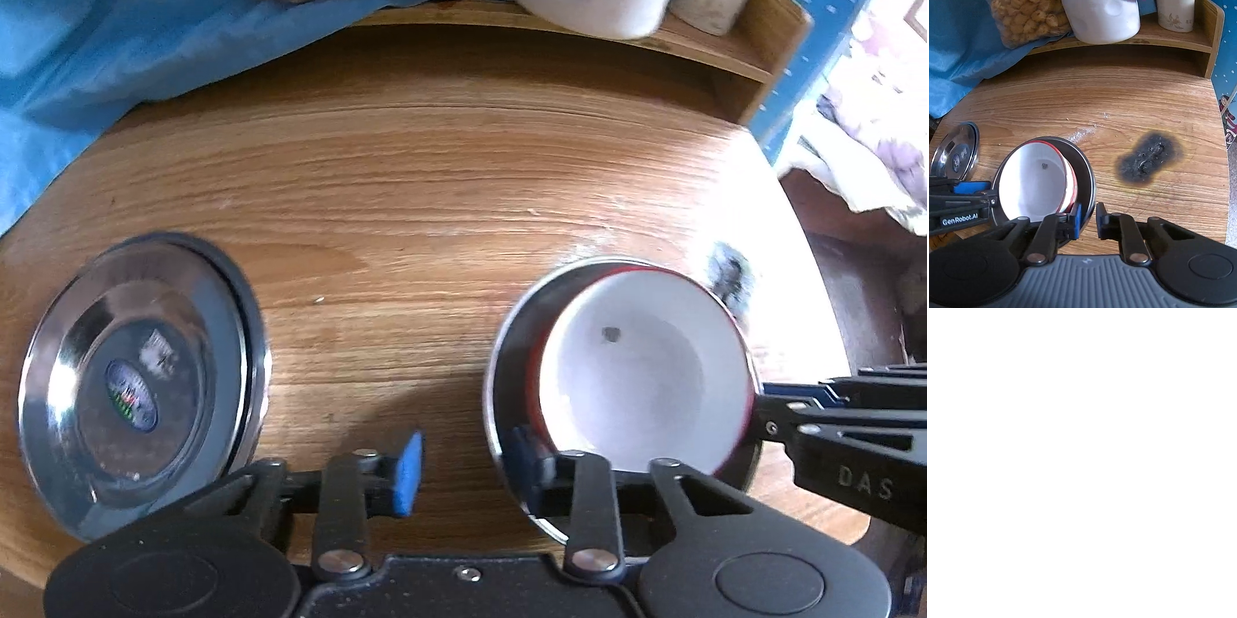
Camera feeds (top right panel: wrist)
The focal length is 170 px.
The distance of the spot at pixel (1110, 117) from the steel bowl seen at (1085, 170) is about 12 centimeters.
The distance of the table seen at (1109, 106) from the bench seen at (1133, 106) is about 4 centimeters.
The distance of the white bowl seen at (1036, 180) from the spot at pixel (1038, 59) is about 35 centimeters.
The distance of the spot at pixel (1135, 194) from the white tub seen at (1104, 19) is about 23 centimeters.
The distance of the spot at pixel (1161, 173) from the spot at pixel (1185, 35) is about 23 centimeters.
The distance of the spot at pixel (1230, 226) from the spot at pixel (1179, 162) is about 90 centimeters.
